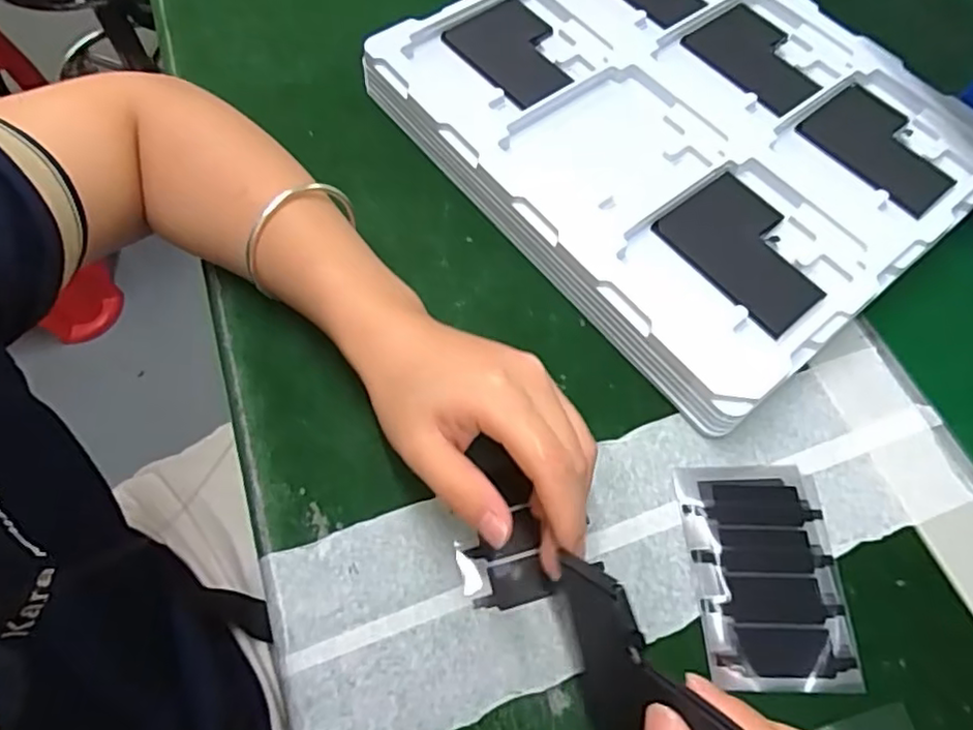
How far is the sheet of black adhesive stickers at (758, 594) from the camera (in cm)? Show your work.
Edges: (748, 467), (790, 692)
Physical size ≈ 10.6 cm
Size in pixels = √((790 - 748)² + (692 - 467)²) = 229 px
Focal length ≈ 650 px
Distance = focal length · physical size / size in pixels = 650 · 10.6 / 229 = 30.1 cm
